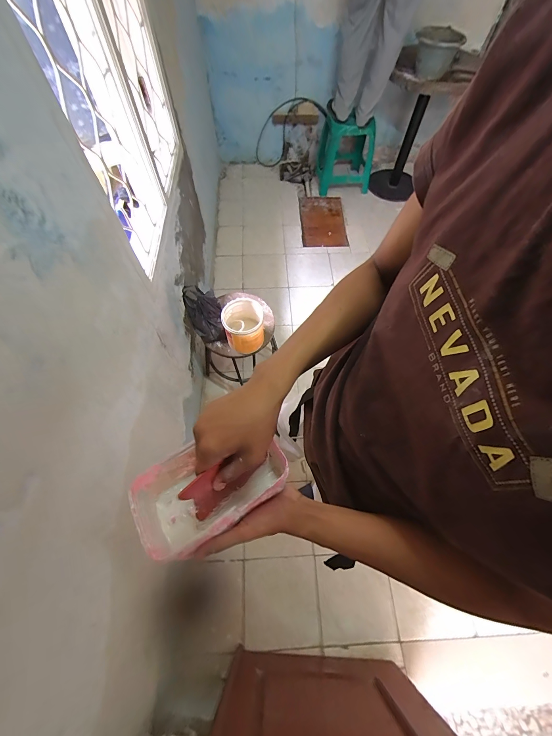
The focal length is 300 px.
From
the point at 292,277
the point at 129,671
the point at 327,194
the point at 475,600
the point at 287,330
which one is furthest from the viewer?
the point at 327,194

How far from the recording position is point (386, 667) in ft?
3.52

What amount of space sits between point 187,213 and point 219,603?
5.727 ft

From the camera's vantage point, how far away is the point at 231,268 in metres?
2.08

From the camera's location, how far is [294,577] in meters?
1.25

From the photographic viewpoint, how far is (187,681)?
3.483 feet

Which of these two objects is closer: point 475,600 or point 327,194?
point 475,600

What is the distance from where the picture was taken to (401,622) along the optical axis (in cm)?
117.3

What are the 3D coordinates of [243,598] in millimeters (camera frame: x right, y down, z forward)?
(-136, 957, 1232)

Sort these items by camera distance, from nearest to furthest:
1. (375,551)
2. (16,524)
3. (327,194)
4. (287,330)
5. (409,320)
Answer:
(409,320), (375,551), (16,524), (287,330), (327,194)

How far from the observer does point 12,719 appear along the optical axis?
0.45 metres

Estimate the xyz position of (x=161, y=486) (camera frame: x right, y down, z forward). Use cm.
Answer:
(-15.9, 16.4, 41.3)

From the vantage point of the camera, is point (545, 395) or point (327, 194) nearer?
point (545, 395)

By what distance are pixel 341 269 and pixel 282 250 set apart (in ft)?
1.46

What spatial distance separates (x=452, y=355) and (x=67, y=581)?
0.73 m

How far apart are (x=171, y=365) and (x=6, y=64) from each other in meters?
0.82

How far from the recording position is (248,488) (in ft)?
1.36

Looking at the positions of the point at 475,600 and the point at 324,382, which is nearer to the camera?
the point at 475,600

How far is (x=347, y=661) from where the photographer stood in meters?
1.12

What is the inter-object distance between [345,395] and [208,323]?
934 millimetres

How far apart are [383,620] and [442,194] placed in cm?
151.3

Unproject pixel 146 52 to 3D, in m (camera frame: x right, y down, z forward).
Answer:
(-0.527, -1.282, 1.206)

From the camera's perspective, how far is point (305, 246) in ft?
7.14
